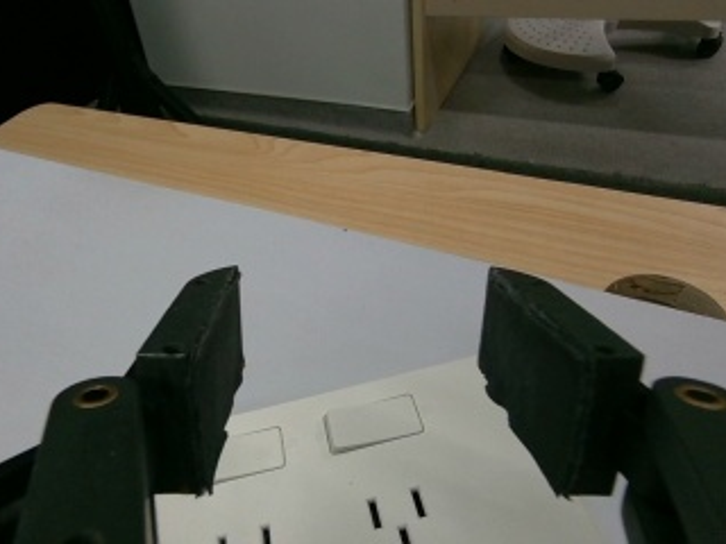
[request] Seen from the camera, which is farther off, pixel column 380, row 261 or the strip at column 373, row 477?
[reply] pixel column 380, row 261
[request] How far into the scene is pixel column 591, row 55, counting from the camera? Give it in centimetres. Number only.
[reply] 142.3
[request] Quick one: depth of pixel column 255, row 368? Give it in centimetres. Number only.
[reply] 20.3
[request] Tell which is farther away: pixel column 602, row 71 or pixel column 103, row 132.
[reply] pixel column 602, row 71
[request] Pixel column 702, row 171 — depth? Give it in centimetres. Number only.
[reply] 119.6
